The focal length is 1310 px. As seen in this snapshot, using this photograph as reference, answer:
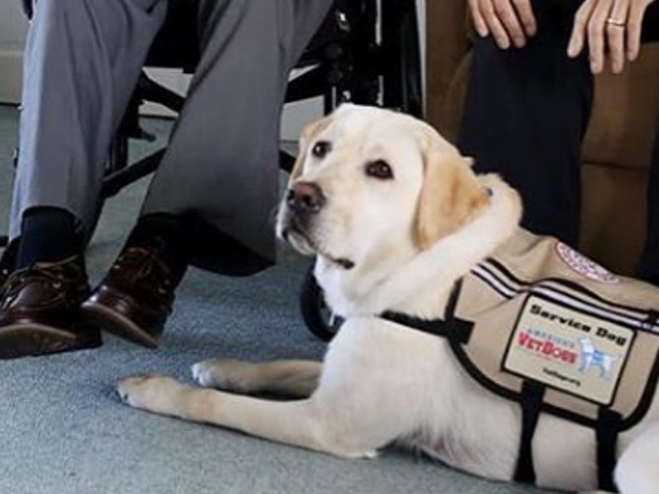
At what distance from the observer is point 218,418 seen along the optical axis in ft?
4.38

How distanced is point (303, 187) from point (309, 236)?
5cm

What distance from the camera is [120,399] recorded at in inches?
56.3

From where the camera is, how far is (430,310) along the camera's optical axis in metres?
1.25

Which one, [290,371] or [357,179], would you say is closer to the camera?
[357,179]

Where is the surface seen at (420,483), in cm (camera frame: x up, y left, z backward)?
(-23, -9, -124)

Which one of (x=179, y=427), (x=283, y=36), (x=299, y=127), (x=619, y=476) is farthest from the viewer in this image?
(x=299, y=127)

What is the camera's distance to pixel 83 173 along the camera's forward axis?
1.55m

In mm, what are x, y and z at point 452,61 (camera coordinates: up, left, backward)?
(256, -170, -1811)

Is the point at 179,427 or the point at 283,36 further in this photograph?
the point at 283,36

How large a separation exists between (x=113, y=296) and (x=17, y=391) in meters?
0.16

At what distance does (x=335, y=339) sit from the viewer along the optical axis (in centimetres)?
131

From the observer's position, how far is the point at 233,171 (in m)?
1.56

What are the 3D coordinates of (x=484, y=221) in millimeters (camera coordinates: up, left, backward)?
(25, -151, -1273)

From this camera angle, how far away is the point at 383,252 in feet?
4.12

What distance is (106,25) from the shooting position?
1.62m

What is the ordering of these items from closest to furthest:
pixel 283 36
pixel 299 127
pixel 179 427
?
pixel 179 427, pixel 283 36, pixel 299 127

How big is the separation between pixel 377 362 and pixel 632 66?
22.8 inches

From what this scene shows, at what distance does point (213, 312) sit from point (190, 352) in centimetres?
21

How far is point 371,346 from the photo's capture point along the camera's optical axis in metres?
1.25

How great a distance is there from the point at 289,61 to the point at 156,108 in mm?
2523

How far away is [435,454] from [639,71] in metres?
0.58
